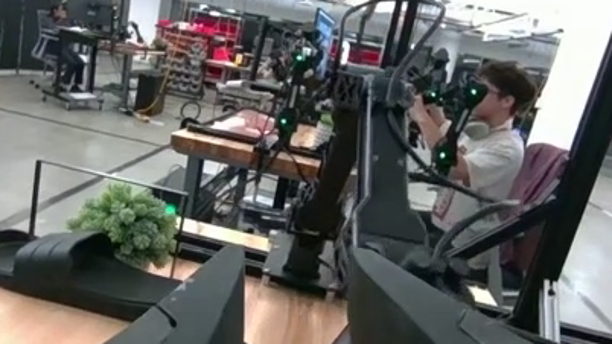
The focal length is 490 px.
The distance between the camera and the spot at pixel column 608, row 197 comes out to 5.6 meters.
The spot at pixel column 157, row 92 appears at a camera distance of 5.3 meters.
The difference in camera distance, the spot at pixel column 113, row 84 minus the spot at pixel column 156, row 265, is 5.0 meters.
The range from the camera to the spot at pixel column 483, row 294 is 0.9 meters.
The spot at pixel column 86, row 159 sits 3.9 meters from the camera.
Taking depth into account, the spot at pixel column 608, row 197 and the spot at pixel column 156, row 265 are 6.0 meters apart.
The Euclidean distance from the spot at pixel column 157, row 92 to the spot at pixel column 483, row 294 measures 4.9 meters.
